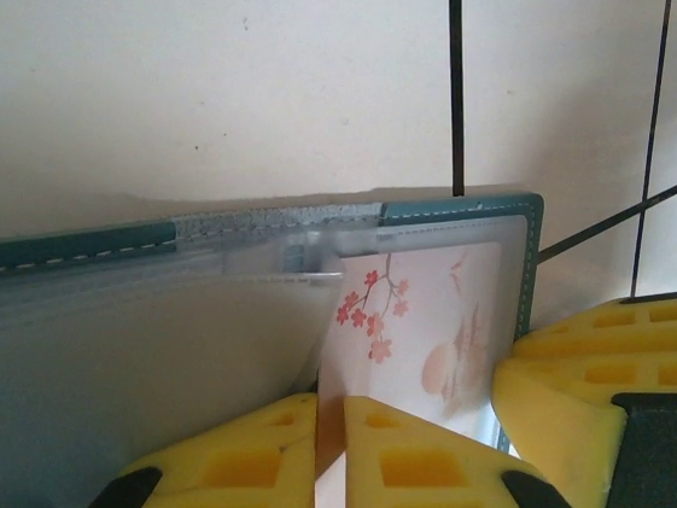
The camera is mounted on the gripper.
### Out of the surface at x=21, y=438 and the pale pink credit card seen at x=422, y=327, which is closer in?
The surface at x=21, y=438

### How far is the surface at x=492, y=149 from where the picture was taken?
Approx. 11.6 centimeters

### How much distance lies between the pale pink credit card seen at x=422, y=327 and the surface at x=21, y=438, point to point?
Approx. 7.9 centimeters

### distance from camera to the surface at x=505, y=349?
Approx. 13.4 centimeters

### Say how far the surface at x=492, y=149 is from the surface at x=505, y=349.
Approx. 5.5 centimeters

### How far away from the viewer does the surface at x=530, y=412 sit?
Approx. 11.4 centimeters

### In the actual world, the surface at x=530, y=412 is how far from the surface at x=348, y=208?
Approx. 6.7 centimeters

